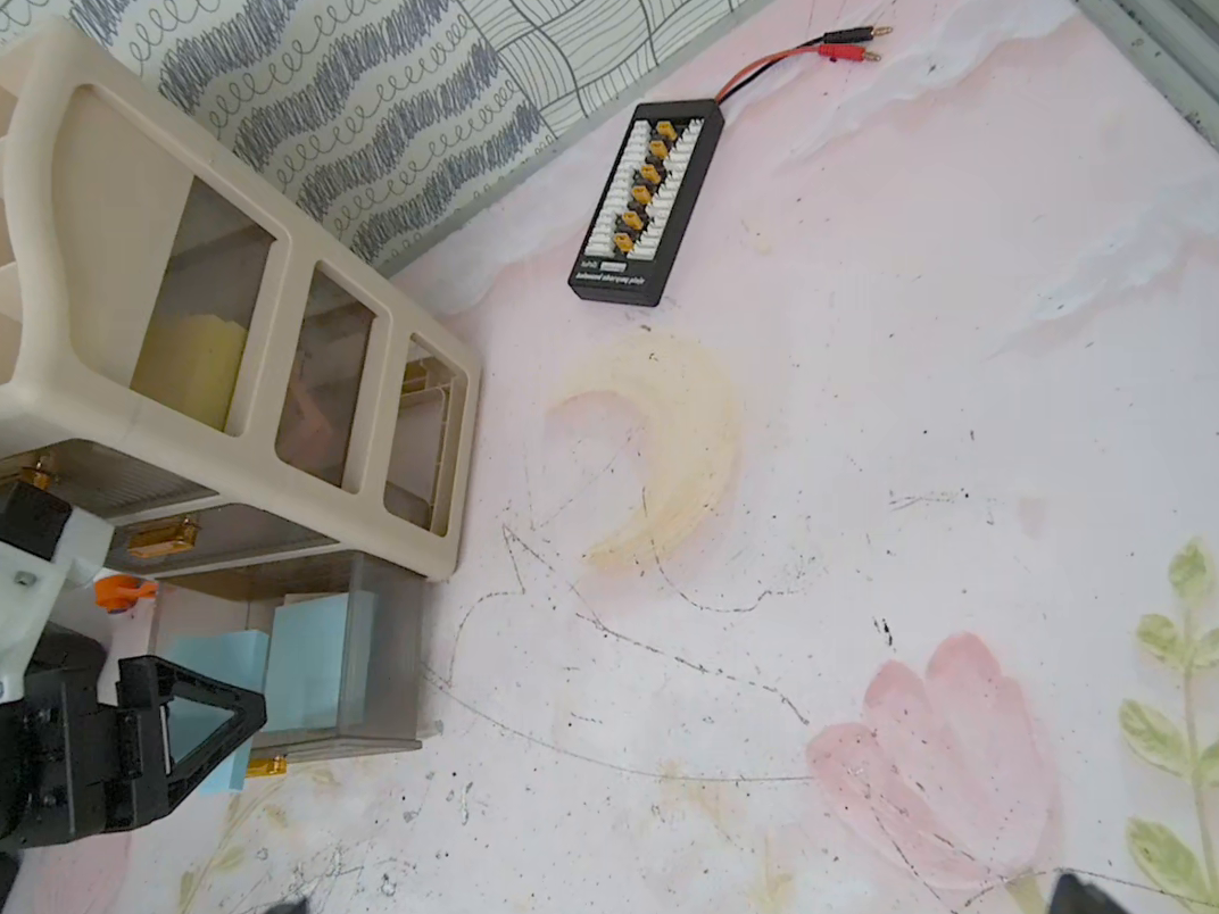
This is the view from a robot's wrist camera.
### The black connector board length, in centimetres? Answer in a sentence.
The estimated length of the black connector board is 14.7 cm.

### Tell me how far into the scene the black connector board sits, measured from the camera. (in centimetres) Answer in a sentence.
In this image, the depth of the black connector board is roughly 52.9 cm.

